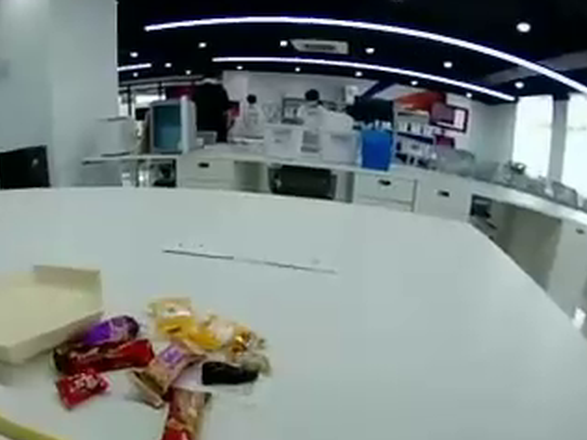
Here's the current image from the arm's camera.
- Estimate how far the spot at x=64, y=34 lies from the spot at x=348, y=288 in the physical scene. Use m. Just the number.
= 3.24
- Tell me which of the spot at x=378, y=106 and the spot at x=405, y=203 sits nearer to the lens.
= spot at x=405, y=203
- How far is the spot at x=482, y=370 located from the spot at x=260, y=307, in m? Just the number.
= 0.28
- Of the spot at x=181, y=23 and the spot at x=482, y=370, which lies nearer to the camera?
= spot at x=482, y=370
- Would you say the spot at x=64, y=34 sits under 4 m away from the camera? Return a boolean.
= True
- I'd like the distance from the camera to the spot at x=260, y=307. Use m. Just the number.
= 0.47
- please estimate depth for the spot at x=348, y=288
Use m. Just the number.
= 0.55
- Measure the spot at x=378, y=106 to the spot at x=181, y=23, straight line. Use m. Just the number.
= 3.00
